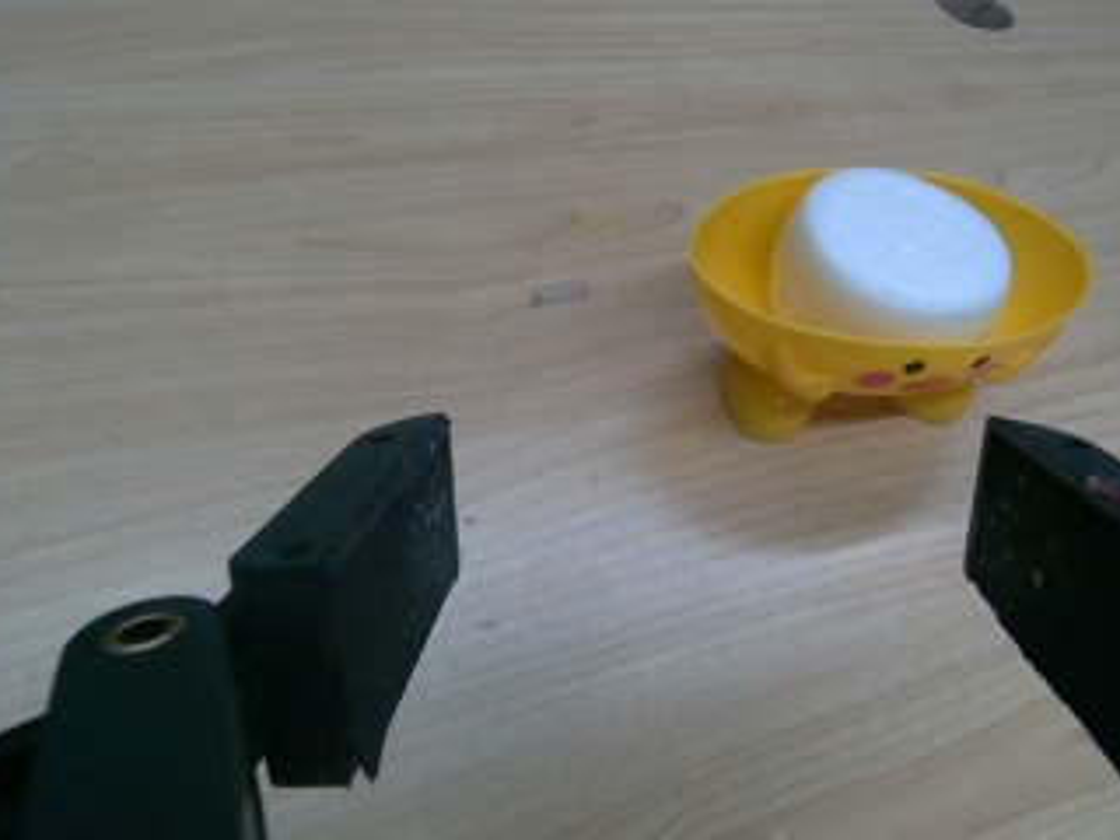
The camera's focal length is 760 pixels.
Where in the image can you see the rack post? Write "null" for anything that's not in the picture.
null
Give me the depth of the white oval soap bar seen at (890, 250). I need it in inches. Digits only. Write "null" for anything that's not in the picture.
8.2
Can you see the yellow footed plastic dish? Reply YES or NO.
YES
